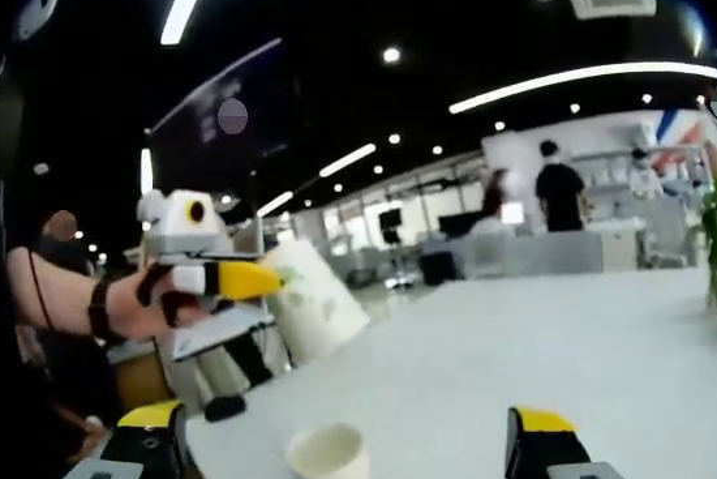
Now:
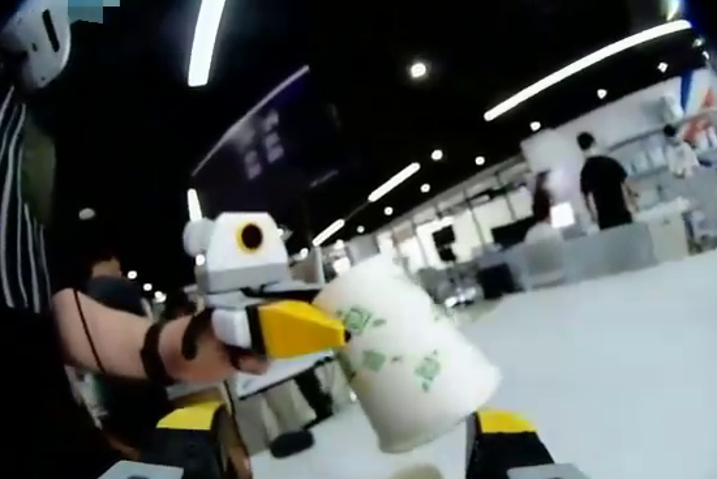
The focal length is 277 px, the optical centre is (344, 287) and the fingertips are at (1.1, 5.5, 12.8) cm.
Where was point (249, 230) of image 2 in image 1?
[195, 206]
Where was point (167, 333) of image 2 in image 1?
[114, 291]
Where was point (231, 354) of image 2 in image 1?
[167, 314]
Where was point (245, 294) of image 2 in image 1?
[189, 256]
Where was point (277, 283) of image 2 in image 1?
[213, 251]
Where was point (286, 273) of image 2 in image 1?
[226, 242]
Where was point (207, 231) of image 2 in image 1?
[160, 204]
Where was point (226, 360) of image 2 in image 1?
[164, 320]
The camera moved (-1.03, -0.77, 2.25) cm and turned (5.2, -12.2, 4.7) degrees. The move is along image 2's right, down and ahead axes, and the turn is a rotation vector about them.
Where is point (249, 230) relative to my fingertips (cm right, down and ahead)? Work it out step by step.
In image 1: (195, 206)
Lens distortion: too large to triangulate
Depth ≈ 21.9 cm
Right of the camera ≈ -8.0 cm
Down from the camera ≈ -4.8 cm
From the fingertips = (right, down, depth) - fingertips = (-8.0, -4.8, 21.9) - (1.1, 5.5, 12.8) = (-9.1, -10.3, 9.1) cm
Between the fingers? no
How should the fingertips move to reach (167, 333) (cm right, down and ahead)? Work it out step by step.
In image 1: (114, 291)
Lens distortion: too large to triangulate
Depth ≈ 23.3 cm
Right of the camera ≈ -17.7 cm
Down from the camera ≈ 4.6 cm
From the fingertips = (right, down, depth) - fingertips = (-17.7, 4.6, 23.3) - (1.1, 5.5, 12.8) = (-18.8, -0.9, 10.5) cm
Between the fingers? no
